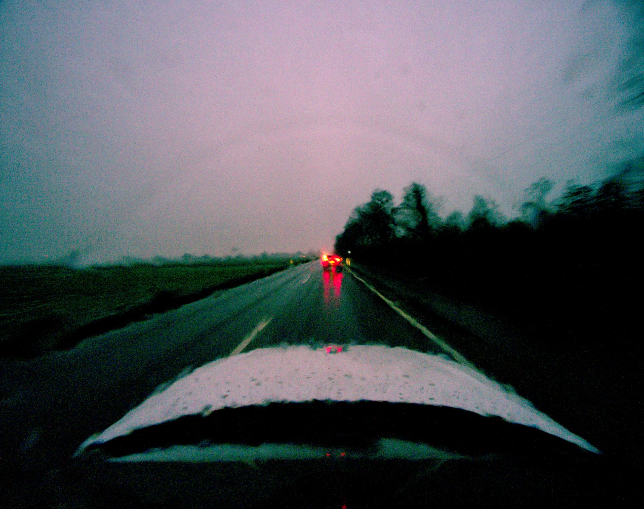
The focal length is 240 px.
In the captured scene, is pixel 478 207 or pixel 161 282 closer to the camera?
pixel 161 282

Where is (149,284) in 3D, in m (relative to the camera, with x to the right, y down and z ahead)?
(-19.64, 3.45, 26.72)

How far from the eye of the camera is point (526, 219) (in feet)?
29.1

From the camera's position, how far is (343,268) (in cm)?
2314

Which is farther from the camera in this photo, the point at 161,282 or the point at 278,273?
the point at 161,282

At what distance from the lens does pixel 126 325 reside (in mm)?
6308

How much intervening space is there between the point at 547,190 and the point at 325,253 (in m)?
35.7

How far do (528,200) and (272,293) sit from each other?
4356 cm

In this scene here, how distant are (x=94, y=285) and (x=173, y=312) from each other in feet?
104

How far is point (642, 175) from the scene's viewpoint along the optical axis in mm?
8508

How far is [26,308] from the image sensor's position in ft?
48.0

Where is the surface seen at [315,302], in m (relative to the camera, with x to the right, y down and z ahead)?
(-0.36, 1.60, 7.93)

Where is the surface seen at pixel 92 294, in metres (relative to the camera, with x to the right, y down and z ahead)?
(-19.63, 3.44, 20.23)

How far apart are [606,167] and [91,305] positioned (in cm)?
2602

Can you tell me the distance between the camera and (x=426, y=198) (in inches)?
1155

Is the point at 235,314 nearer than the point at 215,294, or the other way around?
the point at 235,314

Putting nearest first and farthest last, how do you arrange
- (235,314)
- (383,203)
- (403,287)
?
(235,314)
(403,287)
(383,203)

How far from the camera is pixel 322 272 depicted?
906 inches

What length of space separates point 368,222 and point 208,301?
38314mm

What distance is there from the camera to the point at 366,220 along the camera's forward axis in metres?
43.5

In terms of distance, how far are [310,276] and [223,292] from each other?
7310mm

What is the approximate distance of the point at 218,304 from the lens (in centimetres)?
818

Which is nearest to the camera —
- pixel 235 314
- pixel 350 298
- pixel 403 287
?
pixel 235 314
